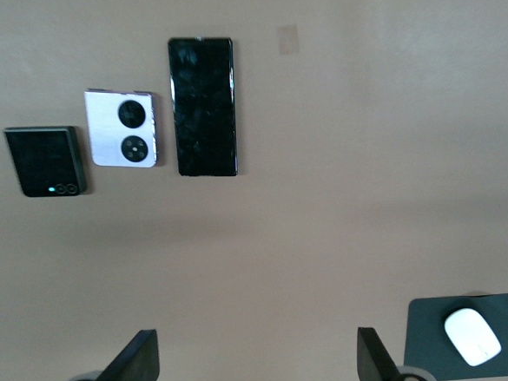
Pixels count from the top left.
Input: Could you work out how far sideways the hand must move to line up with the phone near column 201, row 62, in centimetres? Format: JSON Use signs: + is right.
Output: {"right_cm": -7.9}
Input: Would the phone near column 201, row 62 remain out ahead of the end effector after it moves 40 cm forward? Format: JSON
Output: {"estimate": false}
